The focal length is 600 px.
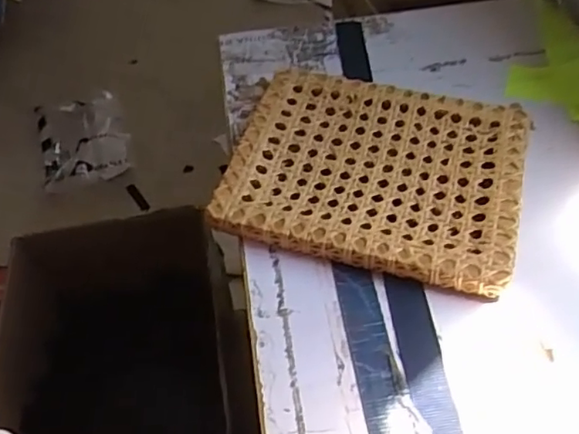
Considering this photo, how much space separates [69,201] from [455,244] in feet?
4.38

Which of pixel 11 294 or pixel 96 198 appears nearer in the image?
pixel 11 294

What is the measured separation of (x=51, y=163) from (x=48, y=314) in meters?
0.67

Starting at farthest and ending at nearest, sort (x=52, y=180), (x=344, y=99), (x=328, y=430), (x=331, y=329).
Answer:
(x=52, y=180) → (x=344, y=99) → (x=331, y=329) → (x=328, y=430)

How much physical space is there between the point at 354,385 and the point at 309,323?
7.5 cm

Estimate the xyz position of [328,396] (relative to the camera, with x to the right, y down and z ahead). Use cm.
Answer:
(3.5, 16.1, 53.7)

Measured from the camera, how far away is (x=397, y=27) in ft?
2.82

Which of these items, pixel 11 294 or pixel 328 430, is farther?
pixel 11 294

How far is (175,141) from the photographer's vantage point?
183.1 centimetres

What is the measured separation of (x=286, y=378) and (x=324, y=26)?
0.54 metres

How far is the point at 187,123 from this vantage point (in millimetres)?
1857

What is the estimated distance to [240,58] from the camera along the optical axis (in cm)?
83.5

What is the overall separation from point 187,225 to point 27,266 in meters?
0.31

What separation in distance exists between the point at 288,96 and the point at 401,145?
157mm

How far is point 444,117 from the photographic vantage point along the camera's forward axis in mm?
713

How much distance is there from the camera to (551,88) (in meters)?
0.77

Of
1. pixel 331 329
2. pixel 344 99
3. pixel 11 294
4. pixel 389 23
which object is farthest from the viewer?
pixel 11 294

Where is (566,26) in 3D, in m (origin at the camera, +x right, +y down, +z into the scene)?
(0.396, -0.272, 0.854)

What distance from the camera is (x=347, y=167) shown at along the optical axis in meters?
0.68

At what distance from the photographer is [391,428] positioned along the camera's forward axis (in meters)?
0.52

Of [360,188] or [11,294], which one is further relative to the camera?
[11,294]

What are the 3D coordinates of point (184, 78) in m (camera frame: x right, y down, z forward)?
(-0.339, -0.445, 1.921)

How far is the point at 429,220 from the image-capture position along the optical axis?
0.63 m
